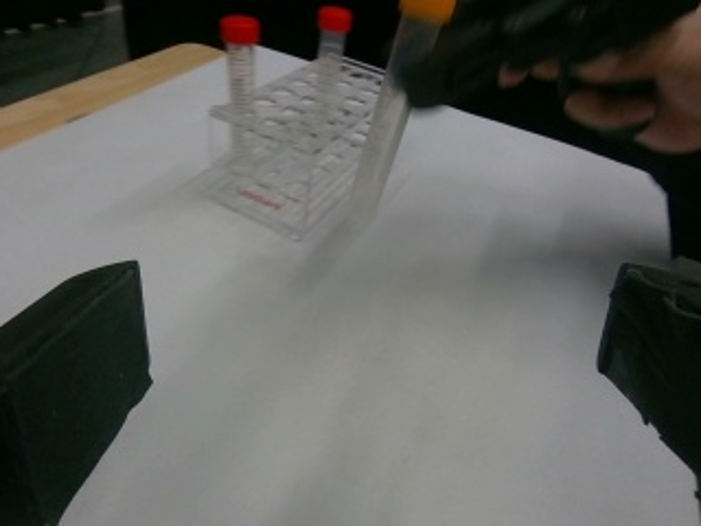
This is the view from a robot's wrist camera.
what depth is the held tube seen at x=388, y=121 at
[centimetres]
approximately 21.3 centimetres

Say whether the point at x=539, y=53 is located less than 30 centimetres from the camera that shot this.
yep

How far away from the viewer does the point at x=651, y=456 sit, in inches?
approximately 10.0 inches

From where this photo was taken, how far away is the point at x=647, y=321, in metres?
approximately 0.080 metres

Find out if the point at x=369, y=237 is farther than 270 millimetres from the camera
yep

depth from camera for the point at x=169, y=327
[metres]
approximately 0.262 metres

